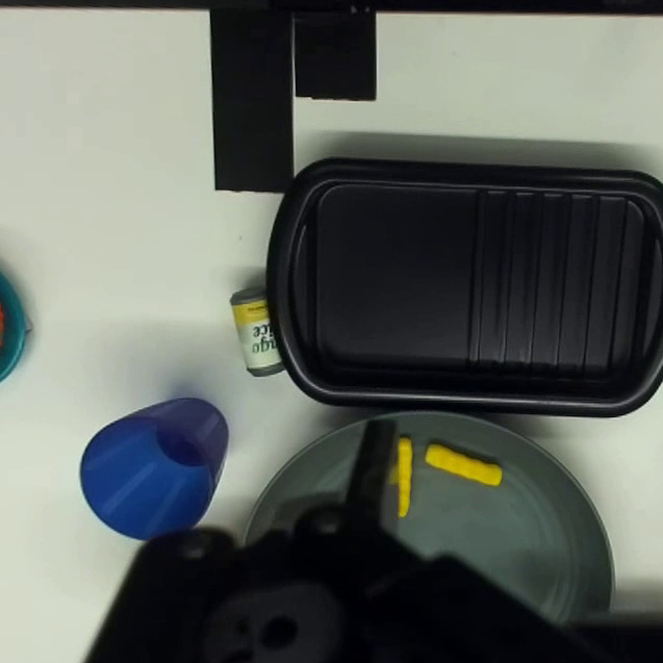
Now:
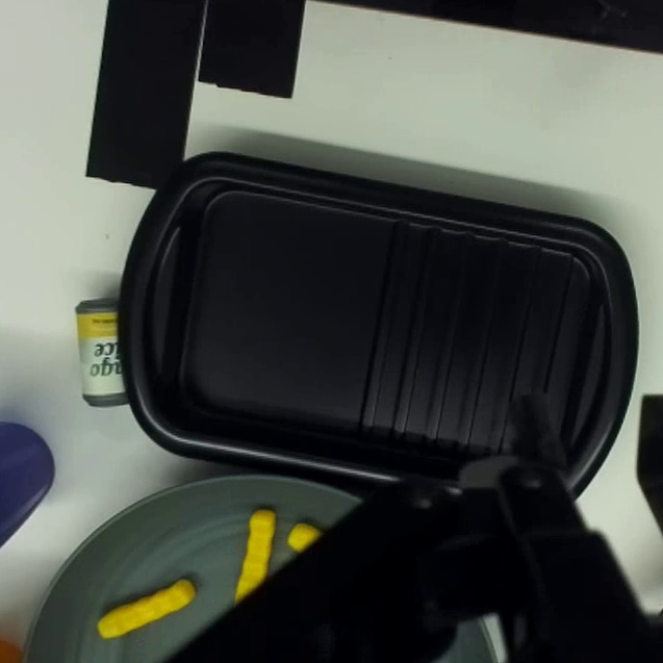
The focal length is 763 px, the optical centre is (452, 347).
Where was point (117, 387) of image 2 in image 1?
[275, 359]
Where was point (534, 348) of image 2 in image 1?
[602, 279]
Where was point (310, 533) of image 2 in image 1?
[441, 450]
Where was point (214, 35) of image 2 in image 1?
[304, 56]
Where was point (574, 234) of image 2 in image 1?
[626, 184]
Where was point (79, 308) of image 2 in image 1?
[233, 300]
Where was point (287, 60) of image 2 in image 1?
[368, 68]
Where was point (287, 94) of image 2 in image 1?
[372, 97]
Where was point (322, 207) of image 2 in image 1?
[414, 189]
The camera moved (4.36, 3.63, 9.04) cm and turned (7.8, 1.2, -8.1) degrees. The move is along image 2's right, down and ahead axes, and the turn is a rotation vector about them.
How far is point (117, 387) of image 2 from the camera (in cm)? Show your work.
In image 1: (275, 359)
Lens distortion: small
Corrected for the turn = (275, 359) rotated by (-7.8, -1.2, 8.1) degrees = (249, 437)
Parallax in x = 249 - 117 = 132 px
Pixels from centre = 249 - 452 = -203 px
Depth = (focal length * move right - pixels from centre * move ahead) / parallax = (763 * 4.36 - (-203) * 9.04) / 132 = (3326.68 - (-1835.12)) / 132 = 5161.8 / 132 = 39.1 cm
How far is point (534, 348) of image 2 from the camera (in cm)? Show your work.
In image 1: (602, 279)
Lens distortion: small
Corrected for the turn = (602, 279) rotated by (-7.8, -1.2, 8.1) degrees = (586, 403)
Parallax in y = 403 - 348 = 55 px
Pixels from centre = 403 - 347 = 56 px
Depth = (focal length * move down - pixels from centre * move ahead) / parallax = (763 * 3.63 - 56 * 9.04) / 55 = (2769.69 - 506.24) / 55 = 2263.45 / 55 = 41.2 cm
